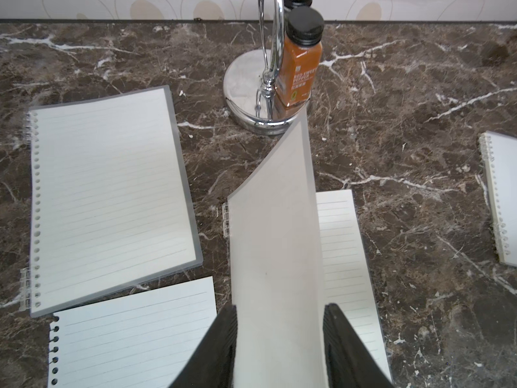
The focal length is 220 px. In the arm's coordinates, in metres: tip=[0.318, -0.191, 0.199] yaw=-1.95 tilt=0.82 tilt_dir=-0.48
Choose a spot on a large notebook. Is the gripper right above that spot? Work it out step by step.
Large notebook: pixel (114, 231)
Spot straight below the gripper: (263, 292)
Error right in the image ≈ -0.188 m
Error up in the image ≈ 0.068 m
Image right, in the arm's axes = (cos(yaw), sin(yaw)) = (cos(-1.95), sin(-1.95)) = (-0.370, -0.929)
Image up, in the arm's axes = (-sin(yaw), cos(yaw)) = (0.929, -0.370)
Move = error right × image right + error up × image up = -0.188 × (-0.370, -0.929) + 0.068 × (0.929, -0.370) = (0.133, 0.149) m
Goal = tip + move = (0.318, -0.191) + (0.133, 0.149) = (0.451, -0.042) m
Length of the move = √(0.133² + 0.149²) = 0.200 m
Lined up (within 0.02 m)? 0.200 ≥ 0.02, so no
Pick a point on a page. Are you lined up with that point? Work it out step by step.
Page: pixel (345, 264)
Spot straight below the gripper: (263, 292)
Error right in the image ≈ 0.109 m
Error up in the image ≈ 0.031 m
Image right, in the arm's axes = (cos(yaw), sin(yaw)) = (cos(-1.95), sin(-1.95)) = (-0.370, -0.929)
Image up, in the arm's axes = (-sin(yaw), cos(yaw)) = (0.929, -0.370)
Move = error right × image right + error up × image up = 0.109 × (-0.370, -0.929) + 0.031 × (0.929, -0.370) = (-0.012, -0.113) m
Goal = tip + move = (0.318, -0.191) + (-0.012, -0.113) = (0.306, -0.304) m
Length of the move = √((-0.012)² + (-0.113)²) = 0.114 m
Lined up (within 0.02 m)? 0.114 ≥ 0.02, so no
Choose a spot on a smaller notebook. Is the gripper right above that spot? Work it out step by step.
Smaller notebook: pixel (125, 342)
Spot straight below the gripper: (263, 292)
Error right in the image ≈ -0.153 m
Error up in the image ≈ -0.048 m
Image right, in the arm's axes = (cos(yaw), sin(yaw)) = (cos(-1.95), sin(-1.95)) = (-0.370, -0.929)
Image up, in the arm's axes = (-sin(yaw), cos(yaw)) = (0.929, -0.370)
Move = error right × image right + error up × image up = -0.153 × (-0.370, -0.929) + (-0.048) × (0.929, -0.370) = (0.012, 0.160) m
Goal = tip + move = (0.318, -0.191) + (0.012, 0.160) = (0.330, -0.031) m
Length of the move = √(0.012² + 0.160²) = 0.160 m
Lined up (within 0.02 m)? 0.160 ≥ 0.02, so no
